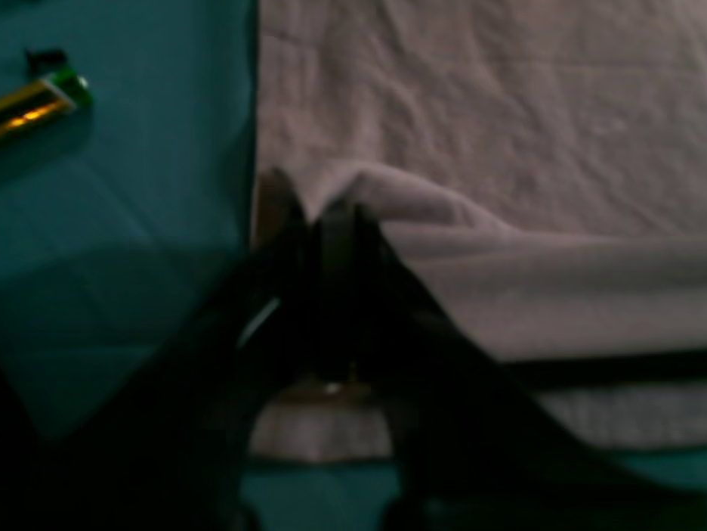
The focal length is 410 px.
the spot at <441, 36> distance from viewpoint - 7.9 in.
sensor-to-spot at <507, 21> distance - 8.2 in.
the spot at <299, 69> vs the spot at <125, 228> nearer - The spot at <125, 228>.
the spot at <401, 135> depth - 7.3 in.
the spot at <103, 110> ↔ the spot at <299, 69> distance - 3.3 in.
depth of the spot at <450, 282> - 6.3 in.
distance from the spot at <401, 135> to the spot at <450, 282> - 2.8 in.
